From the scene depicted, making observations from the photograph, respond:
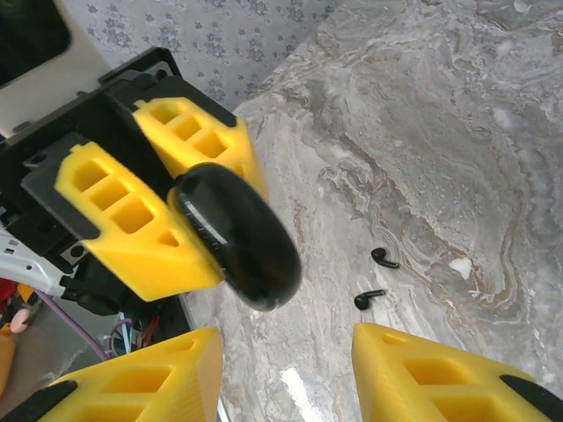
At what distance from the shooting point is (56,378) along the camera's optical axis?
56.6 cm

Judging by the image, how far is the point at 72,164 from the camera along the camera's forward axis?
11.5 centimetres

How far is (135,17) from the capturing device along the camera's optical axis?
57.2cm

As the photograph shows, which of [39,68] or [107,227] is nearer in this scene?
[107,227]

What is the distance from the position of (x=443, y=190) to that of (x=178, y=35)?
1.740 ft

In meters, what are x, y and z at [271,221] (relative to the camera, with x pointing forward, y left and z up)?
(0.091, 0.003, -0.003)

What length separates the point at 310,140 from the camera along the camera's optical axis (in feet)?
1.72

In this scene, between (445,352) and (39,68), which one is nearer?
(445,352)

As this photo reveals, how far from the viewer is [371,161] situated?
1.460 feet

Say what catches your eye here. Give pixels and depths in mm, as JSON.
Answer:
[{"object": "earbuds", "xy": [380, 255], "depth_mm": 366}, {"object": "marble table", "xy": [422, 132], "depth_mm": 423}]

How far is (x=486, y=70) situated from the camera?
417 millimetres

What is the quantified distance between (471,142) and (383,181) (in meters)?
0.10

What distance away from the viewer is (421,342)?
0.08 metres

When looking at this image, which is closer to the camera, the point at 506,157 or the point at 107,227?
the point at 107,227

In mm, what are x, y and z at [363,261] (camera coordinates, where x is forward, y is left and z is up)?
(383, -90, -57)

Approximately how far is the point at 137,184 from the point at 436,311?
30.0 cm

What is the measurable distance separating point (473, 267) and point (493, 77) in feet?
0.79

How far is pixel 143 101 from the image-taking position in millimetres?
132
